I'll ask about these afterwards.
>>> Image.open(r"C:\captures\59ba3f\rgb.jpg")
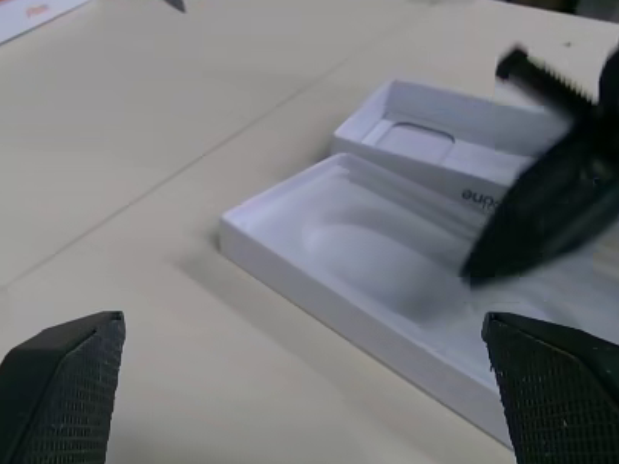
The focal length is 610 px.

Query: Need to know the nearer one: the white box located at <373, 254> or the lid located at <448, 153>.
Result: The white box
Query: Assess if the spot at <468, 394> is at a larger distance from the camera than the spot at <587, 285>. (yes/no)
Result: No
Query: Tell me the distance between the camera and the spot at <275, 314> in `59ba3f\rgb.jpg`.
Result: 258 mm
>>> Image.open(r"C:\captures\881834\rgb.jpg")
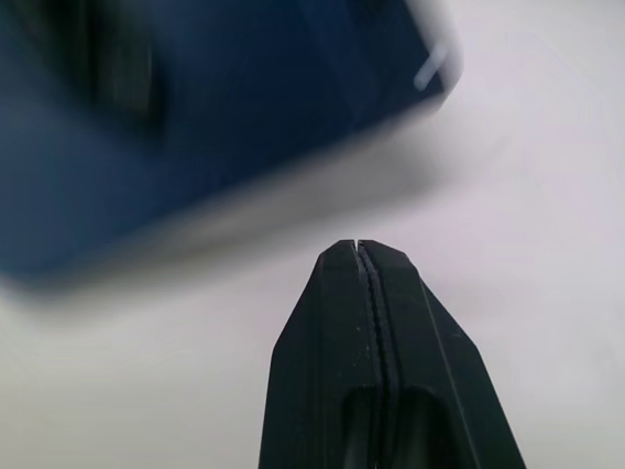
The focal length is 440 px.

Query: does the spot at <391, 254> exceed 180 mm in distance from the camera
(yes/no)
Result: No
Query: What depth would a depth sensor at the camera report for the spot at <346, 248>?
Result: 87 mm
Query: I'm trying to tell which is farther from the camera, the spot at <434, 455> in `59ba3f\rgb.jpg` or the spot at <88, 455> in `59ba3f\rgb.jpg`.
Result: The spot at <434, 455> in `59ba3f\rgb.jpg`
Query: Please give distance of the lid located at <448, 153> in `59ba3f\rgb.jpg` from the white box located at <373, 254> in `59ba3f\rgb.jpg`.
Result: 122 mm
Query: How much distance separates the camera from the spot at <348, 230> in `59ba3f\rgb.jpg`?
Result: 305 mm
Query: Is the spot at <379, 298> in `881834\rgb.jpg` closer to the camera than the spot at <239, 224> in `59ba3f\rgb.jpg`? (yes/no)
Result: Yes
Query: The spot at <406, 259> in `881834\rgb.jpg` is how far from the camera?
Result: 80 mm
